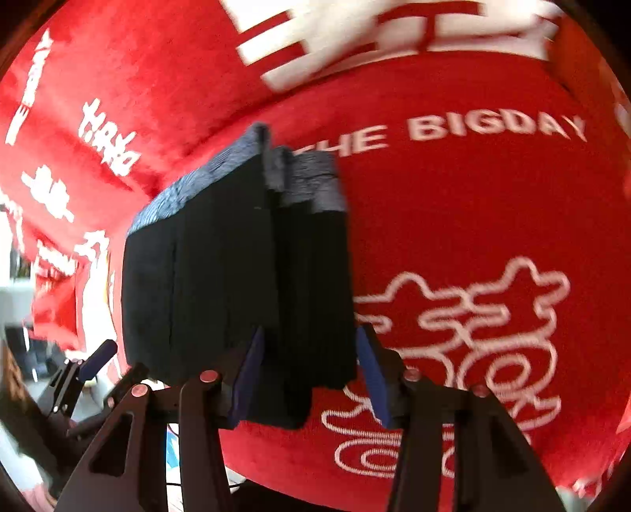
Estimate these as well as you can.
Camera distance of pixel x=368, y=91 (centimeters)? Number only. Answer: 18.5
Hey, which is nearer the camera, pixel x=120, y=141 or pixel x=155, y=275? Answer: pixel x=155, y=275
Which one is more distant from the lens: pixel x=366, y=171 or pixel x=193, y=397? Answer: pixel x=366, y=171
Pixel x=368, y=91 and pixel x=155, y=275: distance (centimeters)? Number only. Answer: 26.6
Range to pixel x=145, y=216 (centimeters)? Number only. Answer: 21.1
